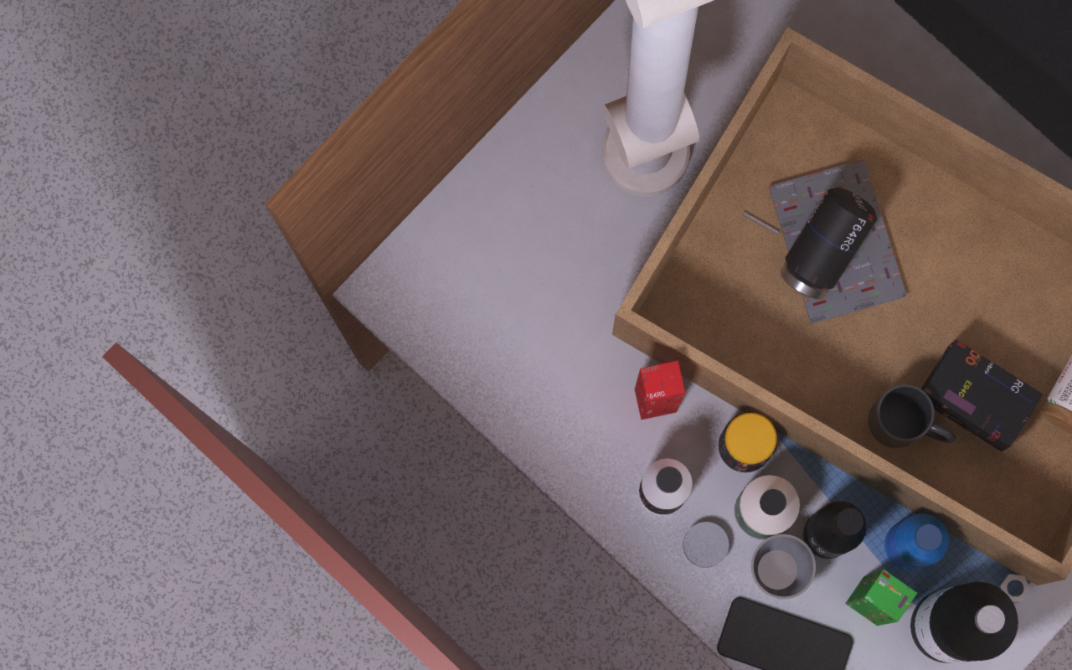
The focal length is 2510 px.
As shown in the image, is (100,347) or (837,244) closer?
(837,244)

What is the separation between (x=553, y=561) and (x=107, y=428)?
2.303 ft

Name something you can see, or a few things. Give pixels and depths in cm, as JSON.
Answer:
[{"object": "cylinder", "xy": [705, 544], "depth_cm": 303.1}, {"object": "mug", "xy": [905, 418], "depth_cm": 306.9}]

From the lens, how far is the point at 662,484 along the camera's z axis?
2889mm

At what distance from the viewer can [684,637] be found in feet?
12.279

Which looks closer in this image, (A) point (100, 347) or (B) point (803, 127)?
(B) point (803, 127)

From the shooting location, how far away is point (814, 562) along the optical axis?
2.970 metres

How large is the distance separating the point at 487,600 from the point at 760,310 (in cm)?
86.0

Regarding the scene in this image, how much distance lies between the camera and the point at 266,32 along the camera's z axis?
3.877 metres

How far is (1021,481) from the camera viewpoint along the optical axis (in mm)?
3061

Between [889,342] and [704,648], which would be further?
[704,648]

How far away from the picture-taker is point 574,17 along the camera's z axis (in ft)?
9.923

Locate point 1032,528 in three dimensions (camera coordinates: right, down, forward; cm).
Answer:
(60.3, 23.6, 305.3)

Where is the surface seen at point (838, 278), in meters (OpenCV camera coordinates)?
(0.366, -0.068, 3.035)

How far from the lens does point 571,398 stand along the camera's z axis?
10.113 feet

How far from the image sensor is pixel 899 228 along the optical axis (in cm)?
310.6

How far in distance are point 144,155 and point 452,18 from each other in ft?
4.491

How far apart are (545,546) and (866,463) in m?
0.945
